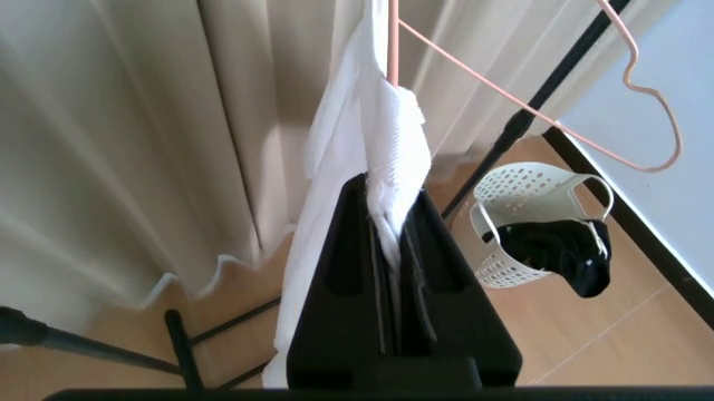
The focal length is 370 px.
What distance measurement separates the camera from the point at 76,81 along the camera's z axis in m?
0.439

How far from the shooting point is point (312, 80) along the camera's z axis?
668 mm

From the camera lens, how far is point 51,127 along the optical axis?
0.468 m

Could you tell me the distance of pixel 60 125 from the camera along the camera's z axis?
1.548 feet

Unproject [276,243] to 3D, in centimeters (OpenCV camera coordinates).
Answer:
(-26.3, 14.7, 123.3)

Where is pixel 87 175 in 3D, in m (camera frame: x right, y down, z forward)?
(-0.418, -0.039, 0.566)

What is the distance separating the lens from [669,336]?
137.3 cm

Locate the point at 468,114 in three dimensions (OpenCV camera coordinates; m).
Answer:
(0.357, -0.269, 1.135)

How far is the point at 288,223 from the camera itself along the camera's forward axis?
1168 mm

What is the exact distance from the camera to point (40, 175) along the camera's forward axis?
517mm

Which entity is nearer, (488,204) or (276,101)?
(276,101)

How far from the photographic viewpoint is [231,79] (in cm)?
54.5

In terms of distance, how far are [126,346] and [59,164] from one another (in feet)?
2.530

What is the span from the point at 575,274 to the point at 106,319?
1.399m

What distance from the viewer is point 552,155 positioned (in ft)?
5.643

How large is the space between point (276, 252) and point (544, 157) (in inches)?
51.49

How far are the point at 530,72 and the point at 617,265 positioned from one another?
0.984m

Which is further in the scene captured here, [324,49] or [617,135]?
[617,135]

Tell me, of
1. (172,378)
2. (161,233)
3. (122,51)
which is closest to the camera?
(122,51)

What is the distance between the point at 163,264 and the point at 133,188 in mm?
389

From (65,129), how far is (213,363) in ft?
2.790

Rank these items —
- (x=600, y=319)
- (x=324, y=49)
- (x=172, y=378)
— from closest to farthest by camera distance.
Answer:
(x=324, y=49), (x=172, y=378), (x=600, y=319)

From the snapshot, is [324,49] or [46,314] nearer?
[324,49]
